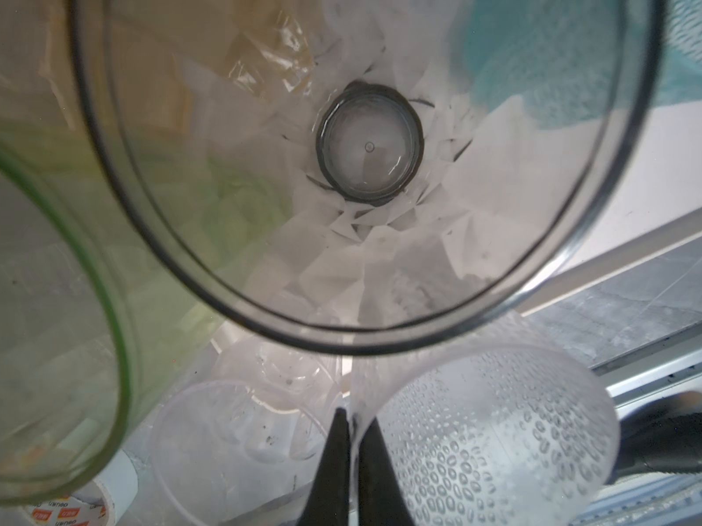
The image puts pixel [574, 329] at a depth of 196 mm.
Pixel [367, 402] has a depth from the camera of 88 mm.
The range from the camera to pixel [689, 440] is 190 mm.
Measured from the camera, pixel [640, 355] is 199 mm away.
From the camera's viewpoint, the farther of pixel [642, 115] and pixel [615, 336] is pixel [615, 336].
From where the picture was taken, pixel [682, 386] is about 202 mm away.
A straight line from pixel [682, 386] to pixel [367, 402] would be 255 mm long.
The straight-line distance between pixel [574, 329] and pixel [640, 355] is 50 mm.
